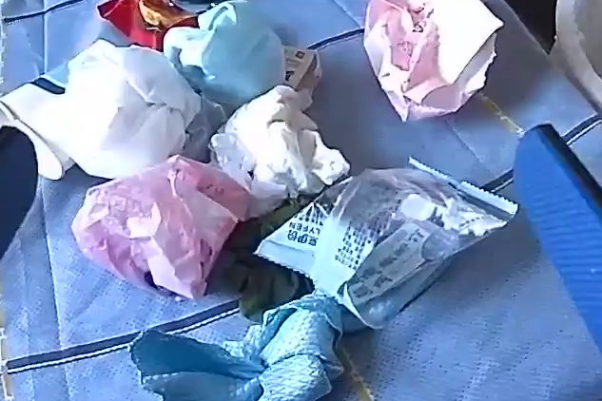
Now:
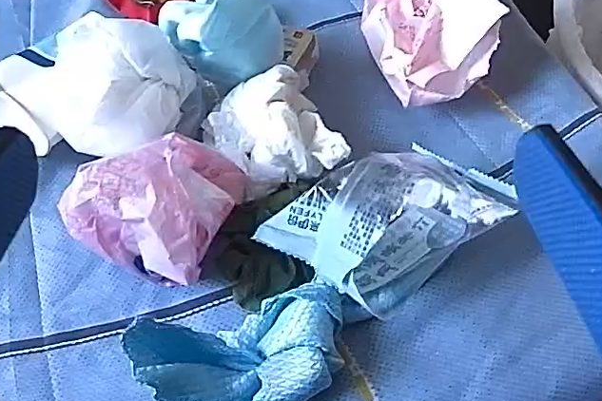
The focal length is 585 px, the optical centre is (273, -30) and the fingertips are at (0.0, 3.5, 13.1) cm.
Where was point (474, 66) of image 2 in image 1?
[470, 79]
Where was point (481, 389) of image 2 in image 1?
[477, 395]
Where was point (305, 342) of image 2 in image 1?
[304, 351]
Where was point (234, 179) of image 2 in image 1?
[237, 197]
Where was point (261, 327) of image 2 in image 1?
[263, 337]
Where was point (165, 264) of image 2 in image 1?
[172, 280]
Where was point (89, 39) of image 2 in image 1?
[96, 68]
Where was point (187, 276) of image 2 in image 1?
[194, 291]
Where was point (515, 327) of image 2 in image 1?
[509, 335]
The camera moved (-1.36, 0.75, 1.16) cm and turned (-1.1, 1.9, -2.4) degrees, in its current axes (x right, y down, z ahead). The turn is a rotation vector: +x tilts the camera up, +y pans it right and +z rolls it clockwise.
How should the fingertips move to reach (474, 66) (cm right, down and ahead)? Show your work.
Same point in image 1: (470, 79)
Lens distortion: small
Corrected for the turn = (470, 79) rotated by (1.1, -1.9, 2.4) degrees = (444, 74)
Parallax in x = 444 - 474 = -30 px
Pixels from centre = 444 - 273 = 171 px
Depth = (focal length * move right - pixels from centre * move ahead) / parallax = (585 * (-1.36) - 171 * 1.16) / (-30) = (-795.6 - 198.36) / (-30) = -993.96 / (-30) = 33.1 cm
Right of the camera ~ 12.0 cm
Down from the camera ~ 5.7 cm
From the fingertips = (right, down, depth) - fingertips = (12.0, 5.7, 33.1) - (0.0, 3.5, 13.1) = (12.0, 2.2, 20.0) cm
Between the fingers? no
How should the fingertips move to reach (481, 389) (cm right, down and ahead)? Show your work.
Same point in image 1: (477, 395)
Lens distortion: too large to triangulate
Depth by eye ~ 19.0 cm
Right of the camera ~ 8.9 cm
Down from the camera ~ 17.9 cm
From the fingertips = (right, down, depth) - fingertips = (8.9, 17.9, 19.0) - (0.0, 3.5, 13.1) = (8.9, 14.4, 5.9) cm
Between the fingers? no
